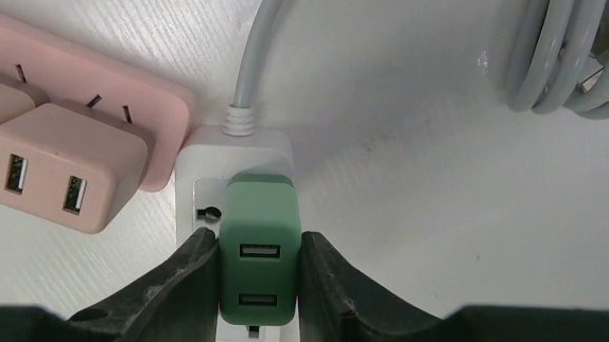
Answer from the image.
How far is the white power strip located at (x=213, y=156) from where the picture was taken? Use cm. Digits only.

16.6

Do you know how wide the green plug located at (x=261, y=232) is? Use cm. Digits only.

2.5

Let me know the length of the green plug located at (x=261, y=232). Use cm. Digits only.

5.6

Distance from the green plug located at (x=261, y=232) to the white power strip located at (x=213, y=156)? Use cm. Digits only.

4.8

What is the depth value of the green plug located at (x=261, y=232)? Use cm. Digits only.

13.1

